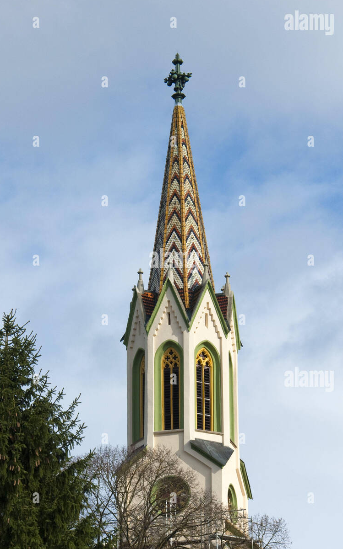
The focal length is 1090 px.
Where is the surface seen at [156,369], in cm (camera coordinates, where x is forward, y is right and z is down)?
(5097, -71, 443)

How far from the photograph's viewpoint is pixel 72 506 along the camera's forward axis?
28.2m

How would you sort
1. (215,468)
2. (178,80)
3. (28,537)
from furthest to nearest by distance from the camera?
1. (178,80)
2. (215,468)
3. (28,537)

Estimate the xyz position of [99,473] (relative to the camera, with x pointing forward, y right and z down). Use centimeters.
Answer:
(3740, -246, 684)

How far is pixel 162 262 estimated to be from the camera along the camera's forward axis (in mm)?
53913

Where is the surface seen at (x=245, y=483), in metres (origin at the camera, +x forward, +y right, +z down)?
(51.92, 3.53, 9.98)

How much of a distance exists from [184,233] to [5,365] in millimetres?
26516

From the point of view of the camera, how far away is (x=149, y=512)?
136ft

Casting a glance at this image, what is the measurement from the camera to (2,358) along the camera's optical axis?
29027 mm

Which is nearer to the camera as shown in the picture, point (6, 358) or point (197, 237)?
point (6, 358)

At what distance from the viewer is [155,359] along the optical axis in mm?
51194

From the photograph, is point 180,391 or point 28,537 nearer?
point 28,537

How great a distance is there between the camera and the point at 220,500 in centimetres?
4737

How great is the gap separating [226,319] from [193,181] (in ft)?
27.1

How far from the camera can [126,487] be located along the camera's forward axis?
41.3 meters

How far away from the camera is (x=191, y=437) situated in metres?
49.2

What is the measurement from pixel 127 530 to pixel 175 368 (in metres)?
12.4

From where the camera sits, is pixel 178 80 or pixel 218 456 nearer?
pixel 218 456

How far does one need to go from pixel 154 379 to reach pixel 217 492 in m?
6.25

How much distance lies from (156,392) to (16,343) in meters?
21.6

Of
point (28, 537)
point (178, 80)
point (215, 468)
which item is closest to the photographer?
point (28, 537)

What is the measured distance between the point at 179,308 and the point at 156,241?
4940 millimetres

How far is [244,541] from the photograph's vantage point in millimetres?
42423
